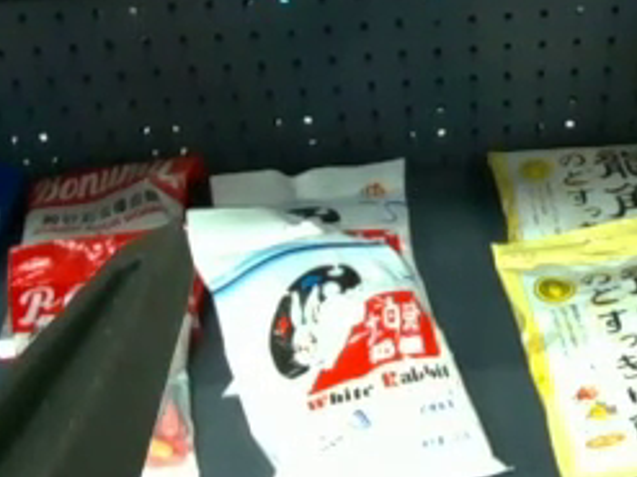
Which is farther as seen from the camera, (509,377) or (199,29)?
(199,29)

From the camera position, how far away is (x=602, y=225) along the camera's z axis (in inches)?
20.96

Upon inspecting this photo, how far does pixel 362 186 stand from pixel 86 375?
50.5cm

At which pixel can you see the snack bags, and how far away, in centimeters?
[333,359], 46.3 centimeters

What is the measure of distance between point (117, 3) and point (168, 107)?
0.250 feet

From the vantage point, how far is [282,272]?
1.579 ft

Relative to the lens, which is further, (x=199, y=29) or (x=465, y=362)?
(x=199, y=29)

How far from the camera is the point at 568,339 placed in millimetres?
473

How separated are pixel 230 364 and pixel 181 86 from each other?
21.1cm

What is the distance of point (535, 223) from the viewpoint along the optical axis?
0.55 m

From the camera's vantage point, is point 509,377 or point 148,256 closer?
point 148,256

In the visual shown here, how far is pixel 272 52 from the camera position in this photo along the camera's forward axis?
575mm

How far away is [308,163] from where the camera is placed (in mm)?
632

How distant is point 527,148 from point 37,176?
0.35m

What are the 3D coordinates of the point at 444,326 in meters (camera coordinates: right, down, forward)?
(0.079, 0.054, 0.514)

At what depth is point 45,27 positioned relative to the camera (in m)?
0.57

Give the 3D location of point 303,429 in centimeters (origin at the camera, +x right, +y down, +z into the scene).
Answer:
(-0.6, 9.9, 44.3)

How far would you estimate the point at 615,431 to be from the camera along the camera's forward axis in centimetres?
42.8
